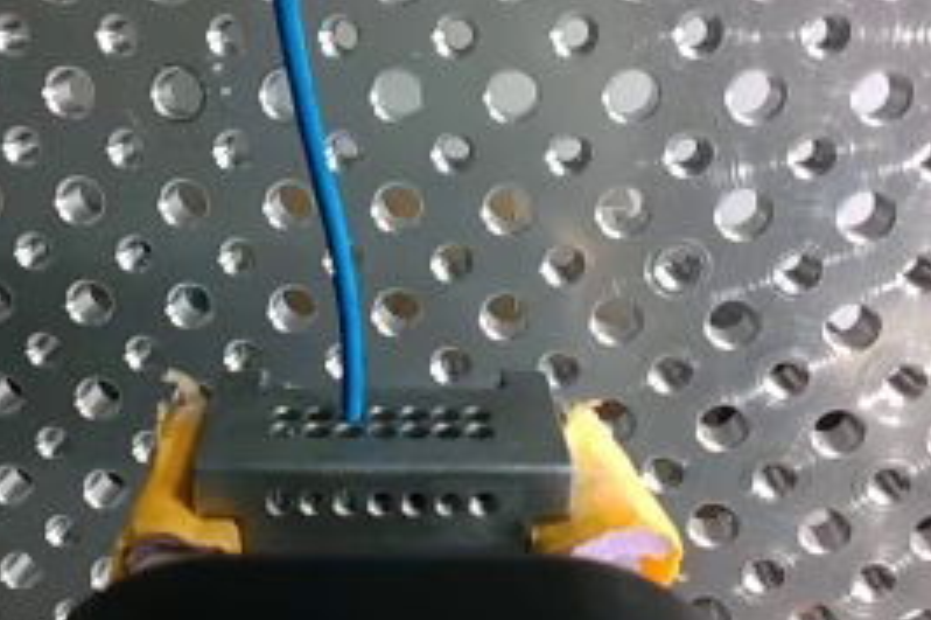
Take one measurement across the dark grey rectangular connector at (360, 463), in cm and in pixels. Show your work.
Actual size ≈ 4.3 cm
Edges: (197, 466), (568, 461)
Apparent size = √((568 − 197)² + (466 − 461)²) = 371 px
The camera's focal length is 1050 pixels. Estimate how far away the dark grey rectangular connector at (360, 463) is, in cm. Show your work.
Depth = focal length × actual size ÷ apparent size = 1050 × 4.3 ÷ 371 = 12.2 cm
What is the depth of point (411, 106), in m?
0.186
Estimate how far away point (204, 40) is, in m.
0.187
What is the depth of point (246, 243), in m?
0.197
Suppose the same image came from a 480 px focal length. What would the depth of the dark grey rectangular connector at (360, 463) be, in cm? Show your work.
Depth = focal length × actual size ÷ apparent size = 480 × 4.3 ÷ 371 = 5.6 cm
